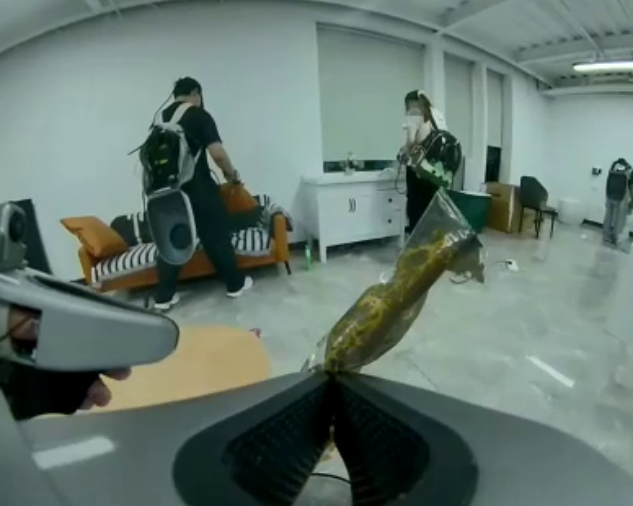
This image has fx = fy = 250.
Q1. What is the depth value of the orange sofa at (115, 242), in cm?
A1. 172.0

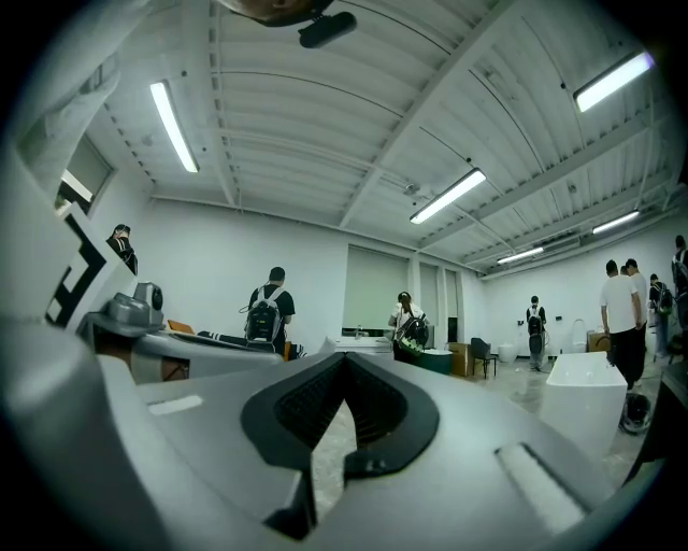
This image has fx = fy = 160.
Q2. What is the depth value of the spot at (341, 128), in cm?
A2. 127.8

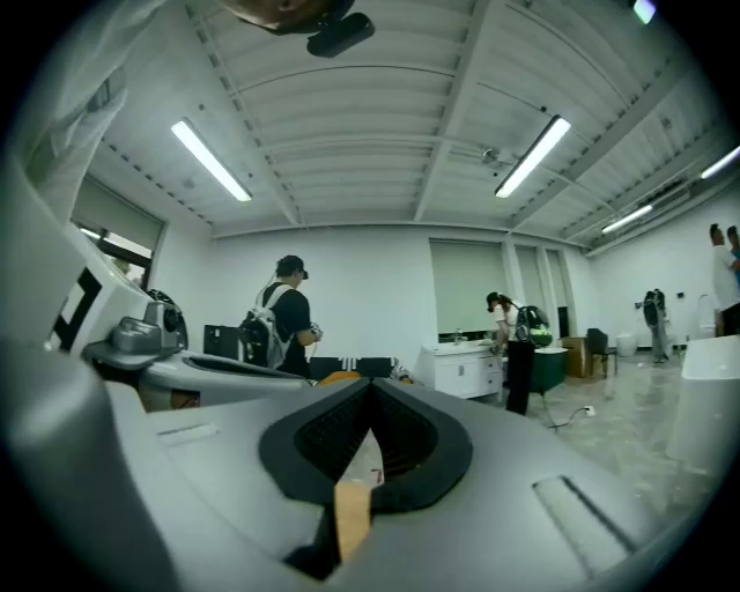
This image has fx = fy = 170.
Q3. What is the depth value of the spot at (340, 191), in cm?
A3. 210.7

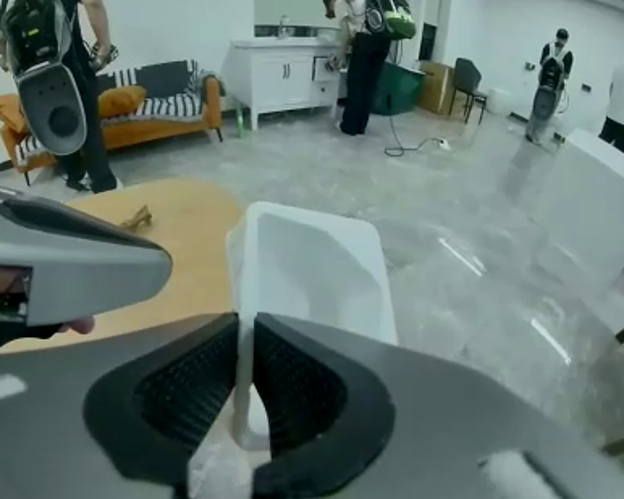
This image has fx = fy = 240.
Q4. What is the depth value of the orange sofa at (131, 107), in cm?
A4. 112.5

